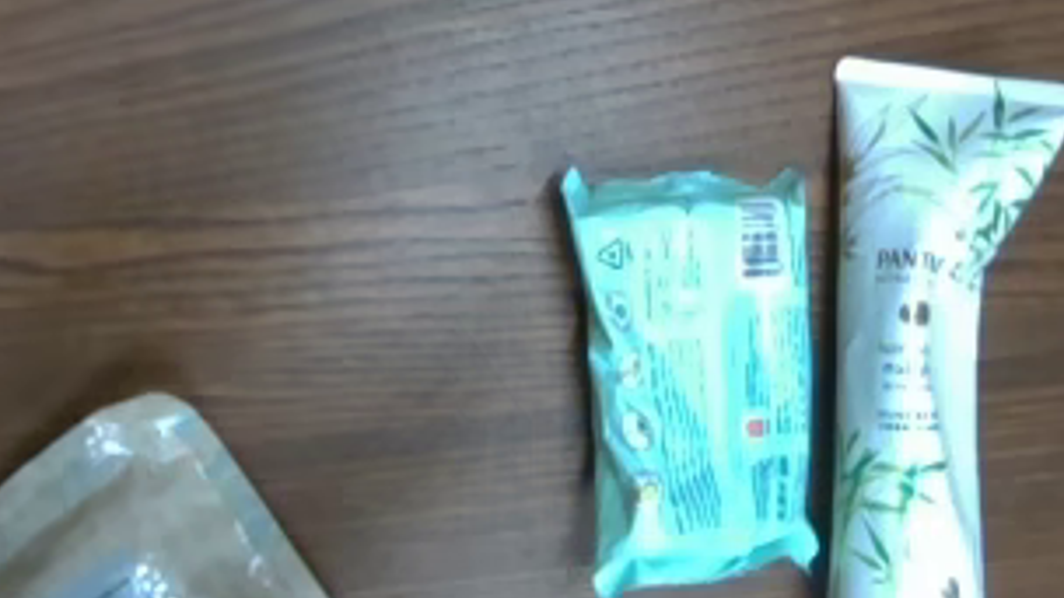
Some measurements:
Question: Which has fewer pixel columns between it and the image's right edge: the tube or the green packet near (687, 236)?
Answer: the tube

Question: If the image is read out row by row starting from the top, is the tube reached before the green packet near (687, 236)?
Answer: yes

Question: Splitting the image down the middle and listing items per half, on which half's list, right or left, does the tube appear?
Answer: right

